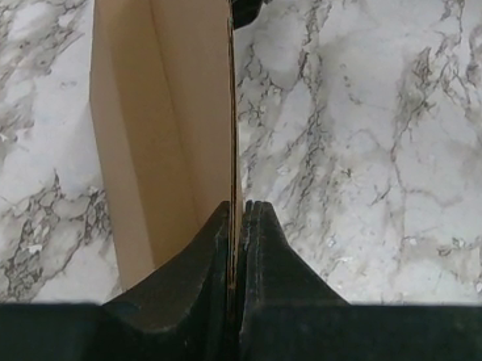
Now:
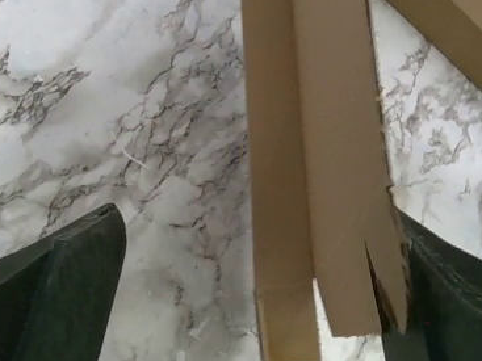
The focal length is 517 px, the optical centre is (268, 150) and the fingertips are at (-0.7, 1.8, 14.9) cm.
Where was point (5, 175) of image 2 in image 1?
[101, 294]
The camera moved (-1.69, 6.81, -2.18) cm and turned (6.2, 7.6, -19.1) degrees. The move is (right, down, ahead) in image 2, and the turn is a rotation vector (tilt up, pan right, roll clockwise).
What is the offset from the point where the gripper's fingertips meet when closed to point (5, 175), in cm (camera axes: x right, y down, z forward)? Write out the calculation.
Match in image 1: (101, 294)
Lens distortion: small
Corrected for the turn = (101, 294) rotated by (-6.2, -7.6, 19.1) degrees = (-37, 285)
Parallax in y = 285 - 175 = 110 px
Pixels from centre = 285 - 150 = 135 px
Depth = (focal length * move down - pixels from centre * move ahead) / parallax = (517 * 6.81 - 135 * (-2.18)) / 110 = (3520.77 - (-294.3)) / 110 = 3815.07 / 110 = 34.7 cm
Right of the camera: about -17.9 cm
Down from the camera: about 1.7 cm
Offset = (right, down, depth) - fingertips = (-17.9, 1.7, 34.7) - (-0.7, 1.8, 14.9) = (-17.2, -0.1, 19.8) cm
Would the fingertips close on that exact spot? no
